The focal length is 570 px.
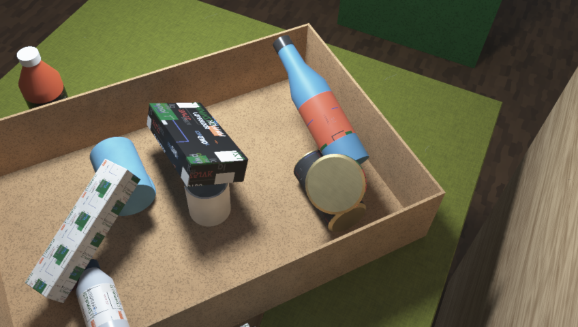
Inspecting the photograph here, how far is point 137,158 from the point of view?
86.0 centimetres

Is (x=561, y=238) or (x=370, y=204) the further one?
(x=370, y=204)

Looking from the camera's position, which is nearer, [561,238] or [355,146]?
[561,238]

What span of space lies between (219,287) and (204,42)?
536mm

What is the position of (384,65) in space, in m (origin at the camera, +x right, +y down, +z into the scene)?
(0.187, -0.193, 1.124)

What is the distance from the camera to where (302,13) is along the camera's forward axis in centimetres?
234.3

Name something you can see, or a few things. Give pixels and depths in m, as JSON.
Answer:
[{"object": "bottle", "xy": [99, 298], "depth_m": 0.753}, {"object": "can", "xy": [335, 184], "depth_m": 0.794}, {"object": "box", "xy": [196, 144], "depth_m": 0.820}]

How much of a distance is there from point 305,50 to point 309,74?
0.196 m

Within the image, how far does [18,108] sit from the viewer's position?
1.020 metres

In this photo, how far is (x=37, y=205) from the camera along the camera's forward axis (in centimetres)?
89.4

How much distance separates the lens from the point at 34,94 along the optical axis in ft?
2.839

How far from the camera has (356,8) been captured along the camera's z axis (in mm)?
2210

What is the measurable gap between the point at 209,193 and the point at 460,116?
0.482 m

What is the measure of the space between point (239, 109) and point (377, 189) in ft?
0.951

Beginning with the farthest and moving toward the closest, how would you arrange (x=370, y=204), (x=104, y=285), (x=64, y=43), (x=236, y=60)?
1. (x=64, y=43)
2. (x=236, y=60)
3. (x=370, y=204)
4. (x=104, y=285)

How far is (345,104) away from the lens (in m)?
0.975

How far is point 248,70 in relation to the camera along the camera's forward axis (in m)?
1.015

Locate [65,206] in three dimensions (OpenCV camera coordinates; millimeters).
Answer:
(-351, 67, 895)
